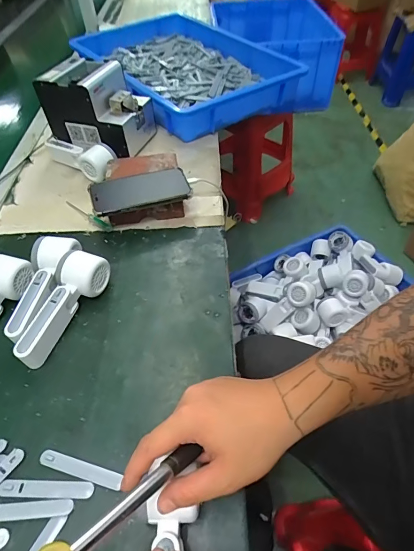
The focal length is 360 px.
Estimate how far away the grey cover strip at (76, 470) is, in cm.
36.7
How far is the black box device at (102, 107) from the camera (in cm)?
72.1
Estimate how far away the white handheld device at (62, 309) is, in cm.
47.1
